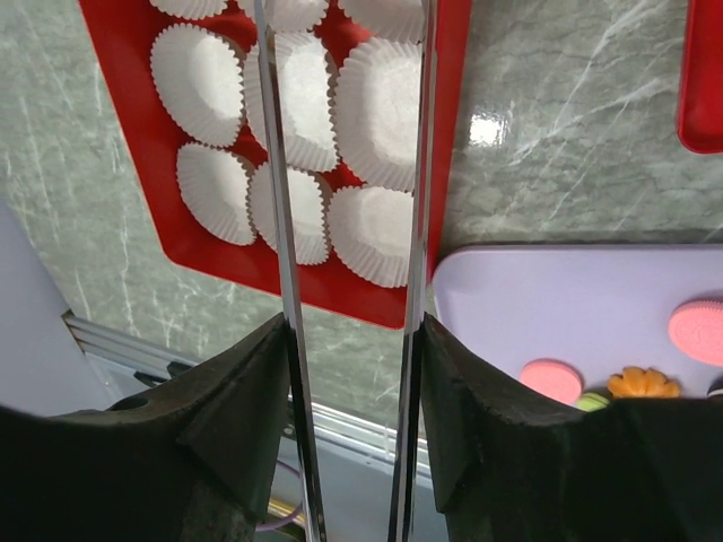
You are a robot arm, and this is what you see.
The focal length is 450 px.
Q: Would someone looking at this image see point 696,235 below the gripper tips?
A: No.
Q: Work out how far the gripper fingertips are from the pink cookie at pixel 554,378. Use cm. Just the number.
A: 24.1
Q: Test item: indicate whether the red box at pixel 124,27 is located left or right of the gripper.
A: left
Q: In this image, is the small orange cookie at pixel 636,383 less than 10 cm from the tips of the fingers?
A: No.
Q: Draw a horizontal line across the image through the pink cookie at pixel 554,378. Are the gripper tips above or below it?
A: Above.
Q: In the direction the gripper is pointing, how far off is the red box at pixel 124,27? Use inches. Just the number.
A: 7.7
